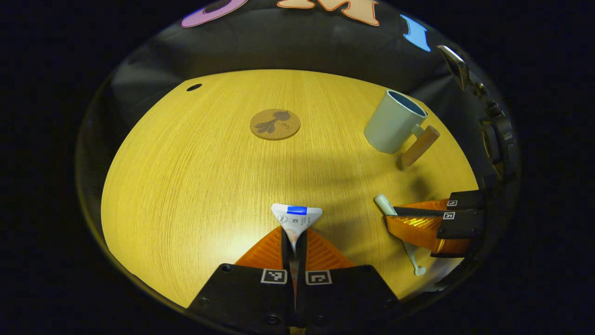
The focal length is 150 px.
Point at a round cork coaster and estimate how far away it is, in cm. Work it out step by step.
Pixel: (275, 122)
Edge pixels: (250, 124), (300, 124)
Span in pixels = 300 - 250 = 50 px
Physical span ≈ 8.8 cm
Depth = focal length · physical span / span in pixels = 150 · 8.8 / 50 = 26.4 cm
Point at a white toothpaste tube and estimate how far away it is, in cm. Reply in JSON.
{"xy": [296, 217], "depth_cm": 13.0}
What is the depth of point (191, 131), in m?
0.220
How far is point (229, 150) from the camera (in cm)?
20.8
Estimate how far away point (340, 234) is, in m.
0.159
